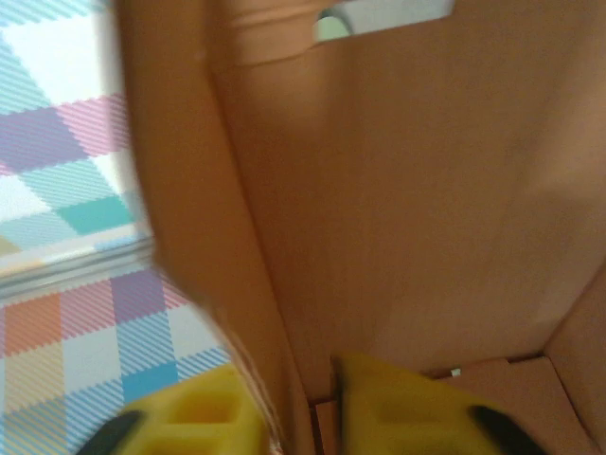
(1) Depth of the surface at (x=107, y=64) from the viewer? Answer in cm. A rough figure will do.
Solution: 37 cm
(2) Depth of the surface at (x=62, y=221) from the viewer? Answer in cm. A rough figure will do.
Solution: 56 cm
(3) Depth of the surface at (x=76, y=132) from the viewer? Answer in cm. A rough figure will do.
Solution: 43 cm
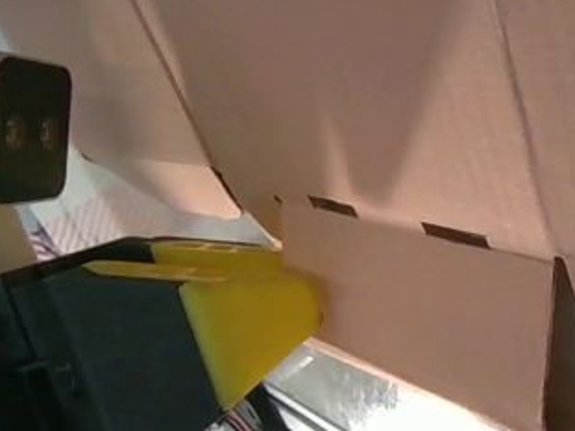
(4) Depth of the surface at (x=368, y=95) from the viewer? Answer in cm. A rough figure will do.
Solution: 18 cm
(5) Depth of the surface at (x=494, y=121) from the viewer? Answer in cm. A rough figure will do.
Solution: 15 cm
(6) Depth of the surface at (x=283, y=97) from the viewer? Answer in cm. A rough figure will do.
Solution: 21 cm
